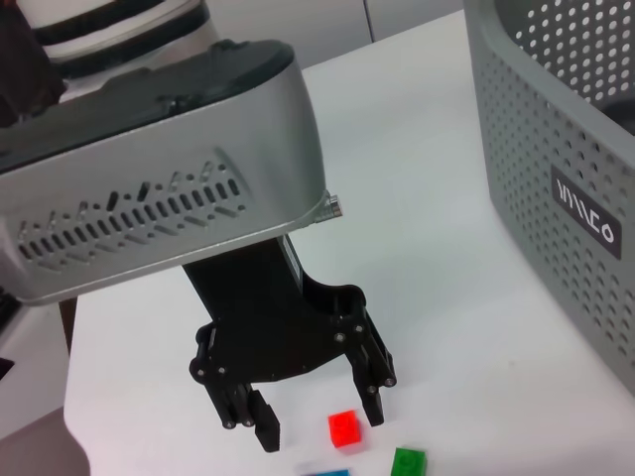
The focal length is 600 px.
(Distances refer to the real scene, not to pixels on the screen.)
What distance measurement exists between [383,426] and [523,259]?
0.480 ft

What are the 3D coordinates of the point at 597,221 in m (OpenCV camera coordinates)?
(0.121, -0.009, 0.267)

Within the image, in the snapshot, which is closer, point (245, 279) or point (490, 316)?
point (245, 279)

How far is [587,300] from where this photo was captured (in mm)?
308

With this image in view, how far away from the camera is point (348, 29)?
73.5 cm

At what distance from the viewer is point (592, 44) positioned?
0.420 meters

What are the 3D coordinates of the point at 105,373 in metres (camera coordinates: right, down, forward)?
(-0.155, 0.094, 0.431)

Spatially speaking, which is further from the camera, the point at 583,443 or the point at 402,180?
the point at 402,180

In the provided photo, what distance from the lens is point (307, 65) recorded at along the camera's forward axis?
75.8 cm

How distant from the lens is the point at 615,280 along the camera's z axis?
10.66 inches

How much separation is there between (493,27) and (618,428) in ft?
0.688

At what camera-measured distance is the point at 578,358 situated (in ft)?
1.099

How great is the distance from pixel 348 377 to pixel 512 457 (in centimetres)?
10.5

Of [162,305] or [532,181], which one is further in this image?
[162,305]

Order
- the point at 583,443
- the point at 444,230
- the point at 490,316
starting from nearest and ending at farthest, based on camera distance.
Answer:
the point at 583,443 → the point at 490,316 → the point at 444,230

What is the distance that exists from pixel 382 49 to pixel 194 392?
449mm

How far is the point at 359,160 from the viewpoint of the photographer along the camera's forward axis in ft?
1.747

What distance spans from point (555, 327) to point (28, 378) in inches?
25.20

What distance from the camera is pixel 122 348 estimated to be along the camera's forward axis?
1.457 feet

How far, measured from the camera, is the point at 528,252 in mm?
376

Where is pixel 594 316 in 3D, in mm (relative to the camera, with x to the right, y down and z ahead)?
(138, 38, 308)

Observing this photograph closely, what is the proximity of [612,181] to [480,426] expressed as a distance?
150 millimetres

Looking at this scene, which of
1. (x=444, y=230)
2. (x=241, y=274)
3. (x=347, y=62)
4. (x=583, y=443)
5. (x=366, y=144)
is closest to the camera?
(x=241, y=274)
